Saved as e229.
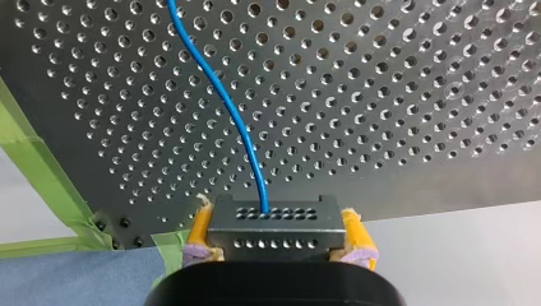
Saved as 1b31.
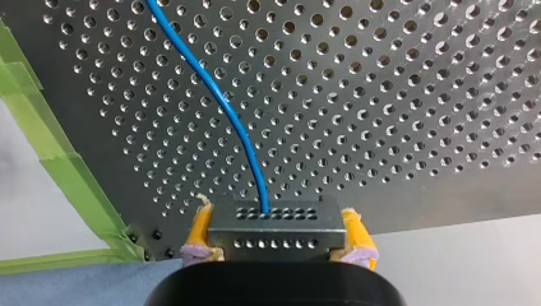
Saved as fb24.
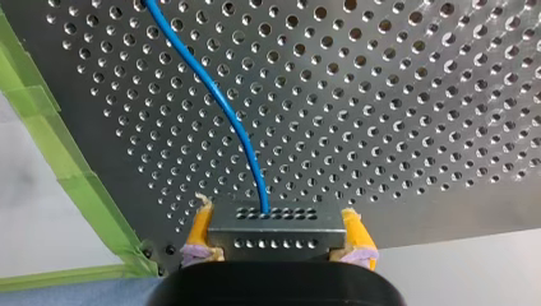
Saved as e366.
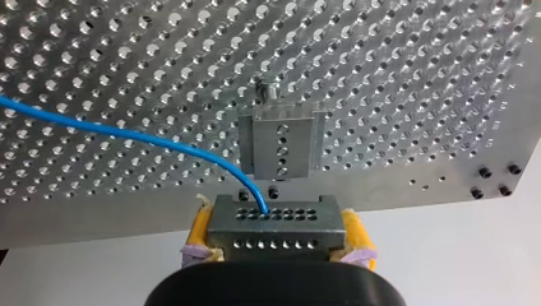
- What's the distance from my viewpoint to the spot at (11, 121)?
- 30.5cm from the camera.
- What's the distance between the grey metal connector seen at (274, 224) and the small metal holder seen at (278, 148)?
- Just about 8.8cm.
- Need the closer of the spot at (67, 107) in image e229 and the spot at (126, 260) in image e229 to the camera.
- Should be the spot at (67, 107) in image e229.
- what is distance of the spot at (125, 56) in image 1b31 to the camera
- I'd estimate 29.5cm.
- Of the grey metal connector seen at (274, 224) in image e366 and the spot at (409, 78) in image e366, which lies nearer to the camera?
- The grey metal connector seen at (274, 224) in image e366 is closer.
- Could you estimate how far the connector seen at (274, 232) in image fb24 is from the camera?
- About 11.3cm from the camera.
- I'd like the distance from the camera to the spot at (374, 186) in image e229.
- Roughly 35.2cm from the viewpoint.
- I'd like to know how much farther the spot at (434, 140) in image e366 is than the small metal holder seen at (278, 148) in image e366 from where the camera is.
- by 15.9cm
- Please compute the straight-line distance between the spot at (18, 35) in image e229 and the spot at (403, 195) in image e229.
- Approximately 34.3cm.
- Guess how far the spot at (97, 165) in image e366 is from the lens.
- I'd say 34.0cm.
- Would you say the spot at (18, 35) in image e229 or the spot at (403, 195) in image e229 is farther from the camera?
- The spot at (403, 195) in image e229, it's more distant.
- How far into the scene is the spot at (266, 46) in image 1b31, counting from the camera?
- I'd estimate 28.1cm.
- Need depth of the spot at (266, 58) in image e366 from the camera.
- 28.8cm or so.
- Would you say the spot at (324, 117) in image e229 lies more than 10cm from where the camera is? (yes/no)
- yes
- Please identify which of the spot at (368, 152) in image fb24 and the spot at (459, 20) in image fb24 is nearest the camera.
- Going with the spot at (459, 20) in image fb24.
